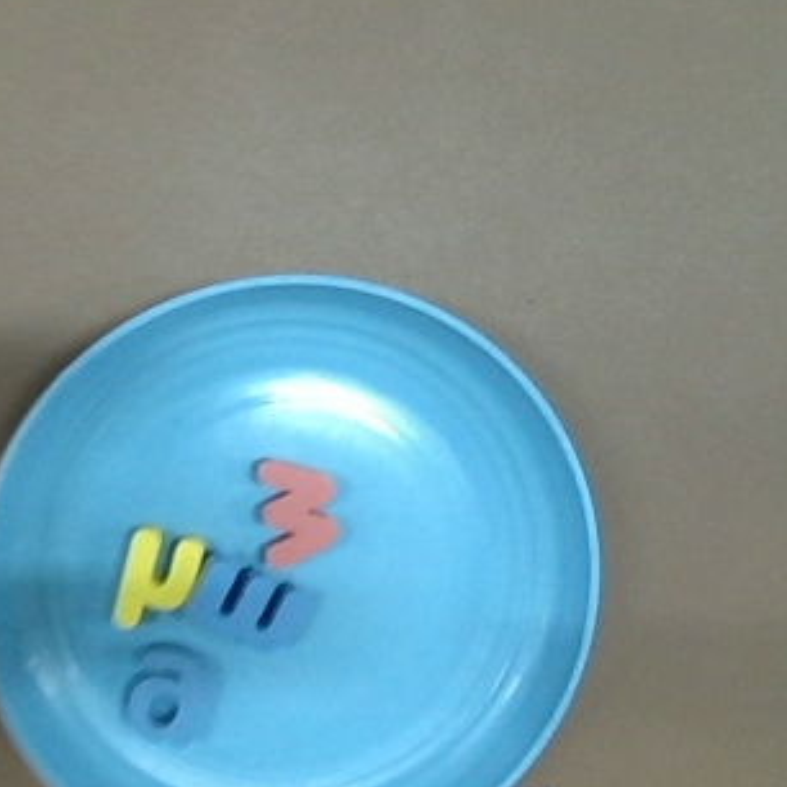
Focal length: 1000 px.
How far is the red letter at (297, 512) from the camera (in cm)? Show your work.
Real size ≈ 3.2 cm
Endpoints: (293, 464), (302, 561)
Apparent size = √((302 − 293)² + (561 − 464)²) = 97 px
Distance = focal length × real size ÷ apparent size = 1000 × 3.2 ÷ 97 = 33.0 cm
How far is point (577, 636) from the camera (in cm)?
32.0
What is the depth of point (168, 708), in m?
0.33
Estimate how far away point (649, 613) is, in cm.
34.8
